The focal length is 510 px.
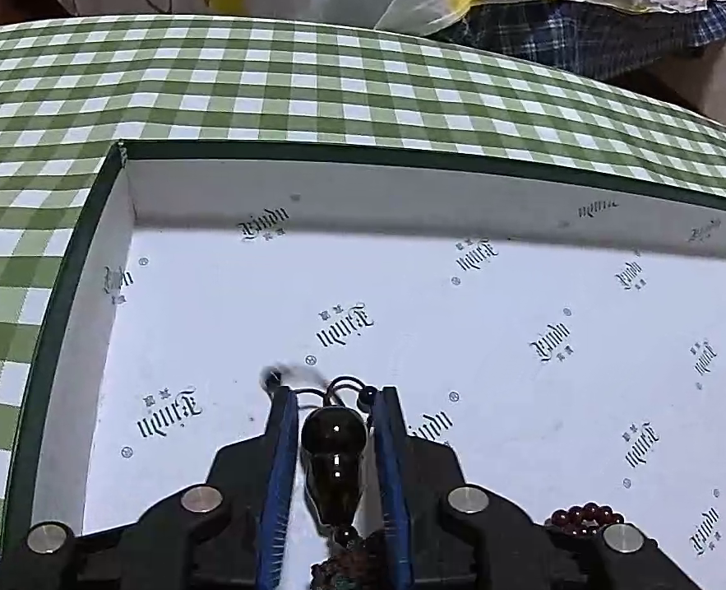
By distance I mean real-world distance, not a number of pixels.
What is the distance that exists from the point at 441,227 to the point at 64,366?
5.25 inches

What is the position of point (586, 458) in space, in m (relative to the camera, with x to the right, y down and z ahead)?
(0.071, 0.052, 0.143)

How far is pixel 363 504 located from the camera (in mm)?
124

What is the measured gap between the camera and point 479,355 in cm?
15.9

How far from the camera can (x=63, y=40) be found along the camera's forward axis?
26.9cm

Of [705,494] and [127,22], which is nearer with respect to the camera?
[705,494]

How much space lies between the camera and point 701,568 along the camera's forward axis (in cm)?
12.3

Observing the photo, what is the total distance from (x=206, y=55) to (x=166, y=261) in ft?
0.584

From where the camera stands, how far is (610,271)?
0.628 feet

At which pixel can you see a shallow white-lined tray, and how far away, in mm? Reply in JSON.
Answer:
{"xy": [501, 174], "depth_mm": 169}

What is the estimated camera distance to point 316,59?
28.6 cm

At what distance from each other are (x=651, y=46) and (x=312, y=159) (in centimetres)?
99.0

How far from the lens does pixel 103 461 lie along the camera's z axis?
0.118 meters

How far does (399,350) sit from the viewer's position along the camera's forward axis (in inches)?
6.10

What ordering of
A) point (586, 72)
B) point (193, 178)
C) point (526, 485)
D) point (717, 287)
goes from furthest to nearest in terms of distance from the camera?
point (586, 72) → point (717, 287) → point (193, 178) → point (526, 485)

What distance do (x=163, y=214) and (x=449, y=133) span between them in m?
0.160

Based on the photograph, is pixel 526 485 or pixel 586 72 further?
pixel 586 72

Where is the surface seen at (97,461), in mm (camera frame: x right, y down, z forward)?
(-71, 45, 118)

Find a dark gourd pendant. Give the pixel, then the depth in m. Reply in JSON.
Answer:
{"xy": [331, 455], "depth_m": 0.109}
